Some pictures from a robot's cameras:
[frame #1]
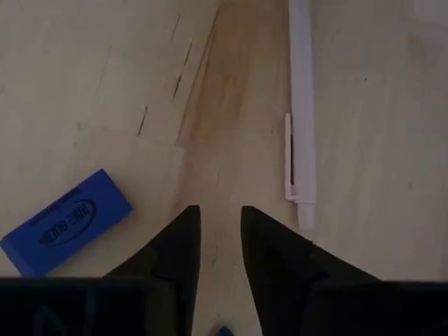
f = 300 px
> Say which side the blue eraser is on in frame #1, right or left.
left
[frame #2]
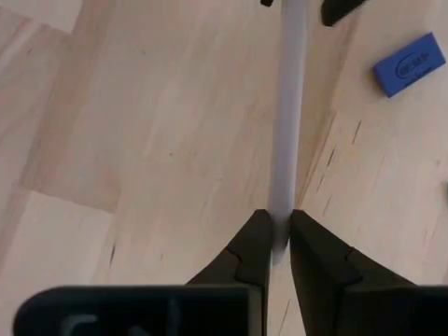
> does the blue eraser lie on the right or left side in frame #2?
right
